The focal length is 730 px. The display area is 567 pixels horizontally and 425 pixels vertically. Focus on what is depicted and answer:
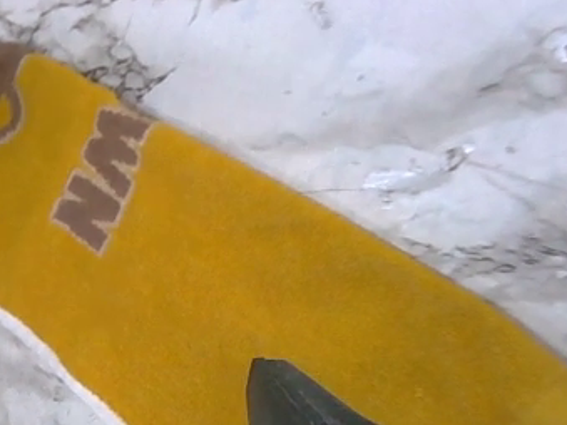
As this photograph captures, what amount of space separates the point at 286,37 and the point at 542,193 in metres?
0.114

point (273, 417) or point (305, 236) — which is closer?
point (273, 417)

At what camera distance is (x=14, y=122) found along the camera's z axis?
14.21 inches

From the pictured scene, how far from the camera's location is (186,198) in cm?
30.3

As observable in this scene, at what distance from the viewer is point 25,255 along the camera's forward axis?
1.119 ft

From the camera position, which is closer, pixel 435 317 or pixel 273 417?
pixel 273 417

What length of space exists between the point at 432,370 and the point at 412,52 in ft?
0.364

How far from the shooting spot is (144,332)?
30.1 centimetres

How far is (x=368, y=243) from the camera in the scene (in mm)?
267

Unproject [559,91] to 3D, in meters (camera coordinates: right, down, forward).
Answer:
(0.083, -0.037, 0.249)

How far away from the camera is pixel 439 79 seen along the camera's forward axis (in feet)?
0.879

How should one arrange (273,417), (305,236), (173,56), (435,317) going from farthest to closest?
(173,56) > (305,236) > (435,317) > (273,417)

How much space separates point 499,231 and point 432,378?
0.052 metres

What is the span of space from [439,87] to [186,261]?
0.376 feet

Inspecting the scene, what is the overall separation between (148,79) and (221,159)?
0.061m

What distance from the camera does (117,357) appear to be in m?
0.305

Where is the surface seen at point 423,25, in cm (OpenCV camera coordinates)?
(4.7, -6.4, 27.4)

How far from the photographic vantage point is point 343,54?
11.28 inches

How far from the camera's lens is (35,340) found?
33.3 centimetres

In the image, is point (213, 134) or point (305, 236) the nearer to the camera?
point (305, 236)

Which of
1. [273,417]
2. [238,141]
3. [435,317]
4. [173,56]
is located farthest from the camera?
[173,56]

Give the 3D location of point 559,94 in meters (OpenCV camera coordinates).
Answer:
(0.083, -0.035, 0.249)
